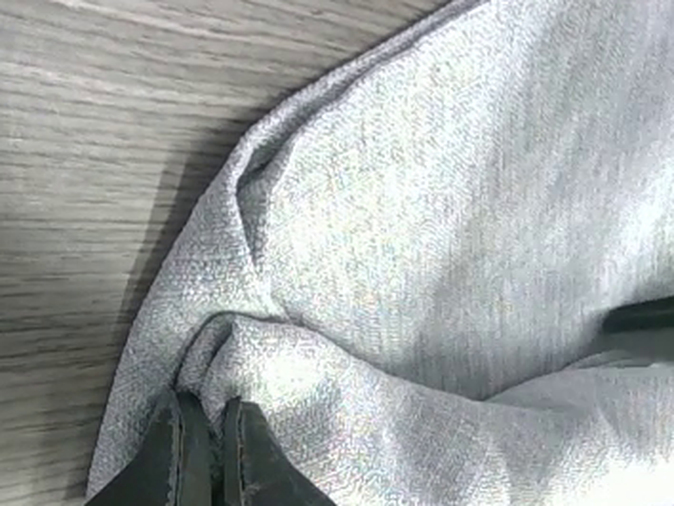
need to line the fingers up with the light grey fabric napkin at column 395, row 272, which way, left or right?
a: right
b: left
a
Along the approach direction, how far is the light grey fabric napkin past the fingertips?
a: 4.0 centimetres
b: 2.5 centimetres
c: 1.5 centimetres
a
